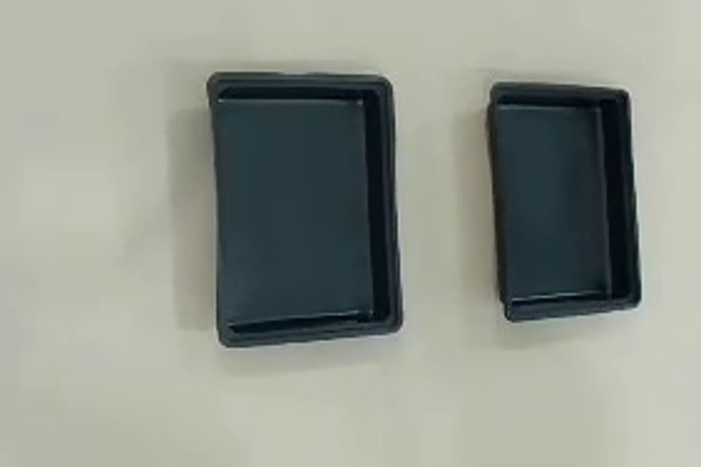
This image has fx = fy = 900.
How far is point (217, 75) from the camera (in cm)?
59.1
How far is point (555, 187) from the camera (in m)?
0.745
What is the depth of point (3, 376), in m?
0.569
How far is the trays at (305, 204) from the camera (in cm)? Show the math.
Physical span ≈ 19.1 cm
Edge pixels: (301, 75), (310, 341)
Span in the image = √((310 − 301)² + (341 − 75)²) = 266 px
Depth = focal length × physical span / span in the image = 900 × 19.1 / 266 = 64.6 cm
